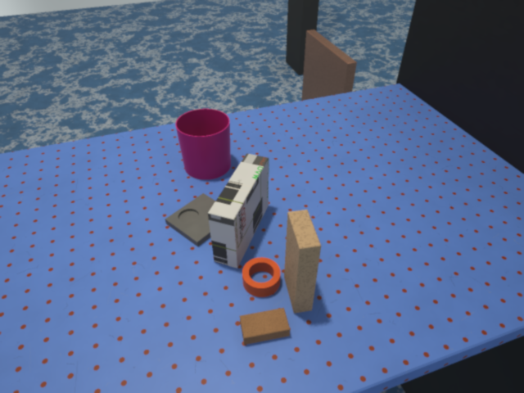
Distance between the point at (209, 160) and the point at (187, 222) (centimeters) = 11
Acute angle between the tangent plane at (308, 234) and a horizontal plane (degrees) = 0
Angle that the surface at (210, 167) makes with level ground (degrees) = 88
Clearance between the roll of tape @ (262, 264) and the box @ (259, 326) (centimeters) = 3
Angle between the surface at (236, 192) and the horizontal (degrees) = 0
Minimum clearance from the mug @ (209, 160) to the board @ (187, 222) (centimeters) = 4
